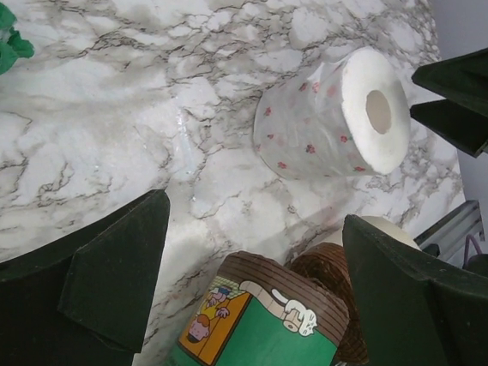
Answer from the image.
Question: Length of the white roll located at <335, 120> (cm)?
Answer: about 15.0 cm

